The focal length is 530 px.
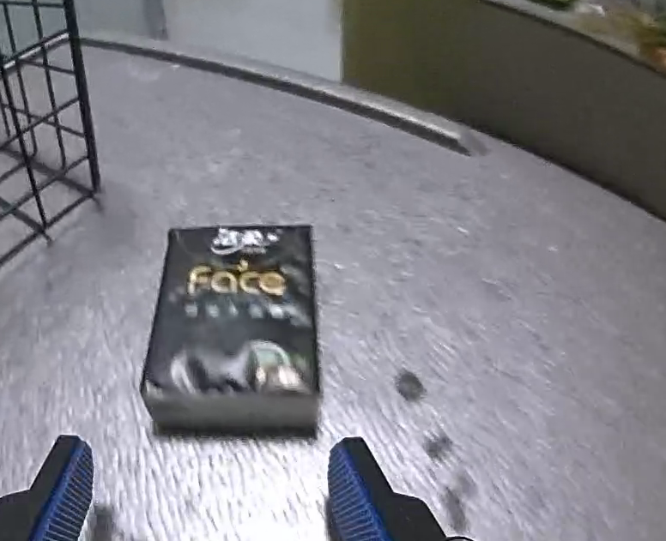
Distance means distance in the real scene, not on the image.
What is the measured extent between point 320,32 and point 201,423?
0.822 m

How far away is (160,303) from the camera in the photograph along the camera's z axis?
146 millimetres

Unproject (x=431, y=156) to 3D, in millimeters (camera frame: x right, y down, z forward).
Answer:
(46, -52, 237)

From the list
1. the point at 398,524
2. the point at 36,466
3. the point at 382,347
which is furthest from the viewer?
the point at 382,347

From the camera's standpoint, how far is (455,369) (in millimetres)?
161

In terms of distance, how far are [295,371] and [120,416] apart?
55 millimetres

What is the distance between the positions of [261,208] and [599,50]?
63.9cm

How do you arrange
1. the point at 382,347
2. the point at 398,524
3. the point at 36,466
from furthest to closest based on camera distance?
the point at 382,347 → the point at 36,466 → the point at 398,524

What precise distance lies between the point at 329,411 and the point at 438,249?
7.8cm

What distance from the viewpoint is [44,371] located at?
5.85 inches

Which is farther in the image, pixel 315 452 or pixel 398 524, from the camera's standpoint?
pixel 315 452

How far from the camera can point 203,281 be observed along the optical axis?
15.1 cm

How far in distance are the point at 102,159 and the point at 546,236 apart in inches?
7.81

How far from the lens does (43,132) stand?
0.799 ft

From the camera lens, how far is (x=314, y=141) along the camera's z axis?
23.8cm

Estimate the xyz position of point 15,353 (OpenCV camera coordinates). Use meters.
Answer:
(-0.105, 0.027, 0.152)

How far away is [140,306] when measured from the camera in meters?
0.169

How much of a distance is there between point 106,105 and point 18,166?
6.4 cm

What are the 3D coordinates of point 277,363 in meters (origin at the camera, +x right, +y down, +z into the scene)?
(-0.014, 0.024, 0.135)

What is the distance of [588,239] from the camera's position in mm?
207

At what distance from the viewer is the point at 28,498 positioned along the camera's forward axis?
78 mm

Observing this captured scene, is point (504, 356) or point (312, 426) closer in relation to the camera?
point (312, 426)

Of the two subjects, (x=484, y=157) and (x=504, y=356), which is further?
(x=484, y=157)
